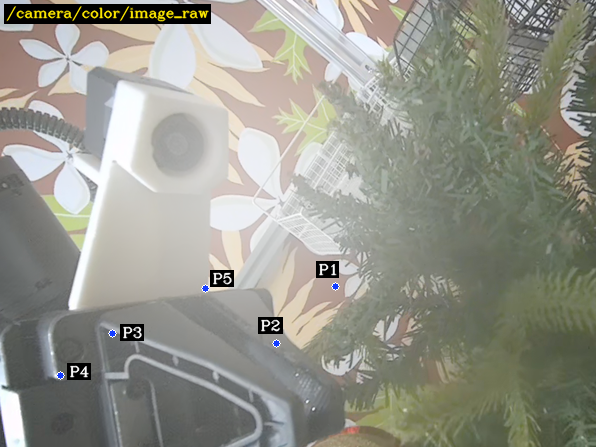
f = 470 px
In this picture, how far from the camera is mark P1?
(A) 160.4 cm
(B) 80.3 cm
(B) 80.3 cm
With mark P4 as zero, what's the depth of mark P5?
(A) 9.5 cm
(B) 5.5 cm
(B) 5.5 cm
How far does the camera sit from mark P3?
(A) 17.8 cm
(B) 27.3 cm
(A) 17.8 cm
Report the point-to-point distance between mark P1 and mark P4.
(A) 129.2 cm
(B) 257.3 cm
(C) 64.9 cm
(C) 64.9 cm
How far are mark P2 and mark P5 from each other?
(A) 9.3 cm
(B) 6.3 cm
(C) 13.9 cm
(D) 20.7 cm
(B) 6.3 cm
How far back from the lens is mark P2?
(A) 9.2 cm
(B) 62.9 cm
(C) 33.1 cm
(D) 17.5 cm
(D) 17.5 cm
